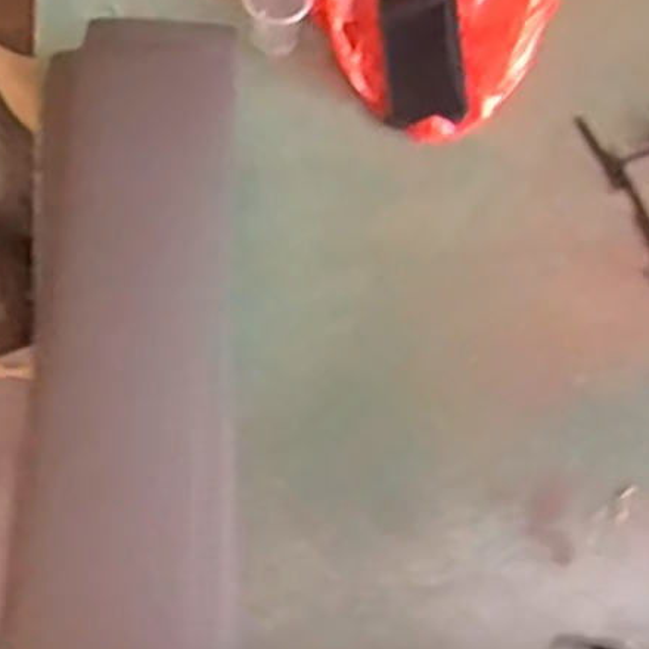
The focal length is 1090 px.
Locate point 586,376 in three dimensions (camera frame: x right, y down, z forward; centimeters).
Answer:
(21.5, 4.2, 90.9)

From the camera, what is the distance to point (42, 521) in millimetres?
806

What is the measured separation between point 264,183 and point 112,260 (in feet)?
0.49

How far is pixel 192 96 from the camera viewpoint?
3.135ft

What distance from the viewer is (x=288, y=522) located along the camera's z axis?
0.82 metres

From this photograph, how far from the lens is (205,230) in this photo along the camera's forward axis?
90.6 cm

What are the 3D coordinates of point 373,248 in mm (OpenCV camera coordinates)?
(43, -67, 953)

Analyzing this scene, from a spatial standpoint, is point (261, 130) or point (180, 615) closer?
point (180, 615)

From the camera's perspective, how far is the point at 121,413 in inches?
33.33

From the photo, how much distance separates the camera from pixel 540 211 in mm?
979

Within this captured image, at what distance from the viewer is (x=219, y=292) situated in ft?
2.93

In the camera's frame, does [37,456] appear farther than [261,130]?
No

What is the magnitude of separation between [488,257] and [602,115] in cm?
17.7

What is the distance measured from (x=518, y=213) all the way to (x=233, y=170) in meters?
0.26

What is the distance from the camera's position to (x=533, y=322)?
0.94 metres

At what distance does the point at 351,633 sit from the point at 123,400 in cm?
24.5

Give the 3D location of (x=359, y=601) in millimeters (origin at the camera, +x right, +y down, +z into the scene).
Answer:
(25, 199, 802)

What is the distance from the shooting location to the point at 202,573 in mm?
807

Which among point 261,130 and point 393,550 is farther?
point 261,130

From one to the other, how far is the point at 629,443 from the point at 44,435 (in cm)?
45.9

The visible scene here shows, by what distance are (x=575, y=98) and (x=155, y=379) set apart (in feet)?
1.52
